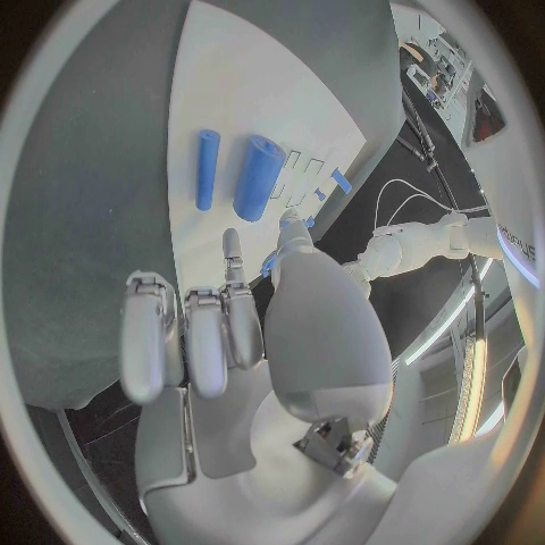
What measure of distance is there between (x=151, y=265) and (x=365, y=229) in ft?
2.690

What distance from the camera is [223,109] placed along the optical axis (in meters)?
0.077

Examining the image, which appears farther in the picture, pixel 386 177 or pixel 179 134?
pixel 386 177

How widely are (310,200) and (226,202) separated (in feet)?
0.646

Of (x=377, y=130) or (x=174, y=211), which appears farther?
(x=377, y=130)

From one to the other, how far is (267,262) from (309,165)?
234 mm

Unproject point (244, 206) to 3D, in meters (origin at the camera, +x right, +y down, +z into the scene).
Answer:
(-0.020, -0.047, 0.132)

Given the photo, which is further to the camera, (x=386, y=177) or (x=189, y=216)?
(x=386, y=177)

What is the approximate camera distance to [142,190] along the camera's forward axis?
0.079 m

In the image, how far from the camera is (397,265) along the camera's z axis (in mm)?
310

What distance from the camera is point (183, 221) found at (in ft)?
0.407

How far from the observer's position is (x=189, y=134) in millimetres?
75

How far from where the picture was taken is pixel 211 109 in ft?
0.237

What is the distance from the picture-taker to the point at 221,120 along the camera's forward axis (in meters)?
0.083

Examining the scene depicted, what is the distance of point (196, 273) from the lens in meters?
0.201

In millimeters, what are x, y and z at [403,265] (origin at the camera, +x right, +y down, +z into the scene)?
(358, -14, 306)

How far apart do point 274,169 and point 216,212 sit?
0.071m

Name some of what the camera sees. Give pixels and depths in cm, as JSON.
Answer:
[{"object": "thin blue cylinder", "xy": [208, 169], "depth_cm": 9.0}, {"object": "thick blue cylinder", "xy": [258, 177], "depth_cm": 11.2}]
